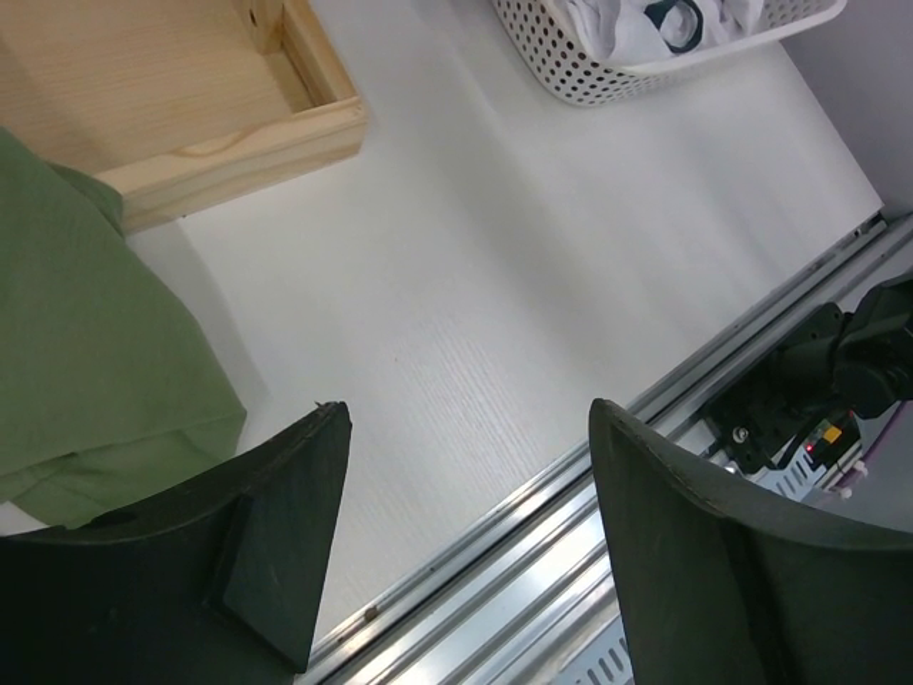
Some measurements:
Measured along the approach axis, the fingertips are short of the fabric @ x=119, y=400 by 8.1 cm.
The TCP must translate sideways to align with the fabric @ x=119, y=400, by 18.3 cm to the left.
